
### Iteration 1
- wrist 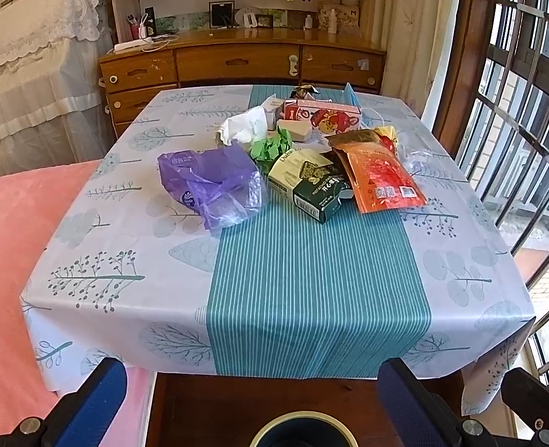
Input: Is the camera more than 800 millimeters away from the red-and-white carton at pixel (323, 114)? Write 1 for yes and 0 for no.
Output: 0
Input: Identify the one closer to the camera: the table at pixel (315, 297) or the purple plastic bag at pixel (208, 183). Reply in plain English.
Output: Comparing how far the table at pixel (315, 297) and the purple plastic bag at pixel (208, 183) are from the camera, the nearer is the table.
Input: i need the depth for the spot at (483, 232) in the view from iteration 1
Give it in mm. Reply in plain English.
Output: The camera sees the spot at (483, 232) in the view from iteration 1 at a depth of 380 millimeters.

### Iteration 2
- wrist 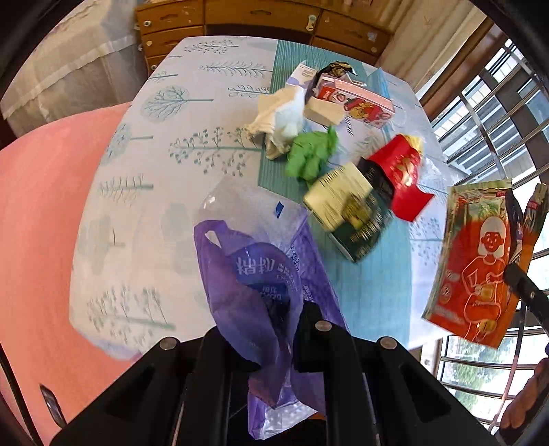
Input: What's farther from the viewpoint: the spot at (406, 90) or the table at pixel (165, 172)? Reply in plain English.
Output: Out of the spot at (406, 90) and the table at pixel (165, 172), the one further from the camera is the spot at (406, 90).

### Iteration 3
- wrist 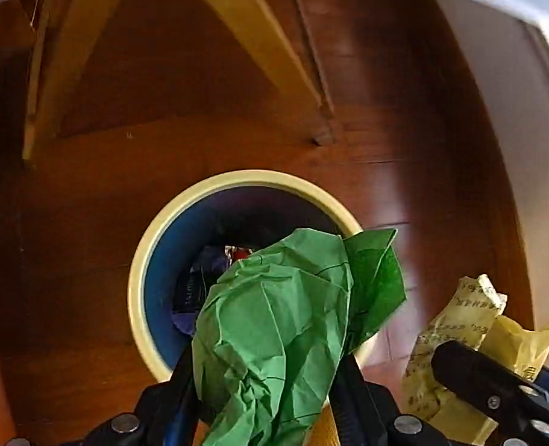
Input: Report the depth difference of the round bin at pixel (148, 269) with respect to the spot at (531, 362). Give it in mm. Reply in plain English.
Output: The front-to-back separation from the spot at (531, 362) back to the round bin at pixel (148, 269) is 208 millimeters.
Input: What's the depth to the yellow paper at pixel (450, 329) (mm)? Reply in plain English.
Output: The distance between the camera and the yellow paper at pixel (450, 329) comes out to 137 millimeters.
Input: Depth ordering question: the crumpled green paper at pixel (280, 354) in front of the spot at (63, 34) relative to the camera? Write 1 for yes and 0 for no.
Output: 1

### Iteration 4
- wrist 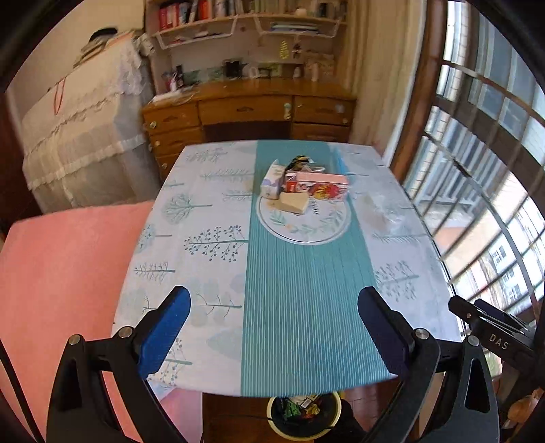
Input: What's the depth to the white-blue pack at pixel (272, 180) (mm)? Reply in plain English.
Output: The camera sees the white-blue pack at pixel (272, 180) at a depth of 444 millimeters.

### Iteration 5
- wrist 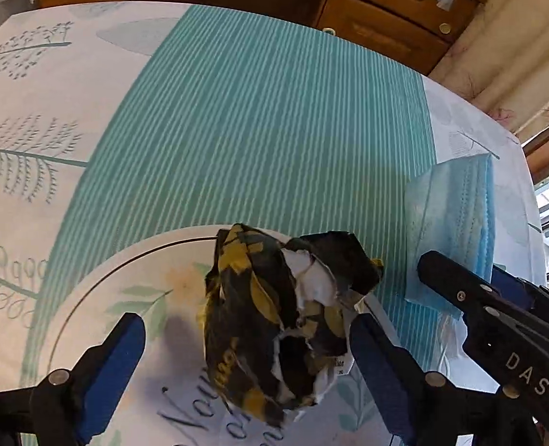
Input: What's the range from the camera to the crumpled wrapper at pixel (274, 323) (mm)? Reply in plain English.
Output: The photo places the crumpled wrapper at pixel (274, 323) at a depth of 85 millimeters.
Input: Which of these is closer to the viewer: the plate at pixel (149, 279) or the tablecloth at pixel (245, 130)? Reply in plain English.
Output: Of the plate at pixel (149, 279) and the tablecloth at pixel (245, 130), the lower depth value goes to the plate.
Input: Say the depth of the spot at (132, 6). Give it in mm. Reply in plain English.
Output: The distance between the camera and the spot at (132, 6) comes out to 201 millimeters.
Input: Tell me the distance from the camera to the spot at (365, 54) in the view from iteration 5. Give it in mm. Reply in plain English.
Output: The distance between the lens and the spot at (365, 54) in the view from iteration 5 is 230 millimeters.
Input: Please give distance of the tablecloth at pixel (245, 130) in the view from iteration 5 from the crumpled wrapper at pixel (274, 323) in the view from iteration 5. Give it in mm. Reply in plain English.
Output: The straight-line distance between the tablecloth at pixel (245, 130) in the view from iteration 5 and the crumpled wrapper at pixel (274, 323) in the view from iteration 5 is 122 millimeters.
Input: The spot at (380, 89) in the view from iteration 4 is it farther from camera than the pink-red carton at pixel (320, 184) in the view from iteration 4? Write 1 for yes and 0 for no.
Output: 1
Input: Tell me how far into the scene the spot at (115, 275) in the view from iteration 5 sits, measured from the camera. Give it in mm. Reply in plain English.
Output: The camera is separated from the spot at (115, 275) in the view from iteration 5 by 128 millimeters.
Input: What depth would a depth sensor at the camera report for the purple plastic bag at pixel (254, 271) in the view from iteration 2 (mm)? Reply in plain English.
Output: The distance from the camera to the purple plastic bag at pixel (254, 271) in the view from iteration 2 is 80 millimeters.
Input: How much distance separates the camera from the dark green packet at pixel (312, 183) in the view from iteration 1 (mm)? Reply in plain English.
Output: From where the picture was taken, the dark green packet at pixel (312, 183) in the view from iteration 1 is about 364 millimeters away.
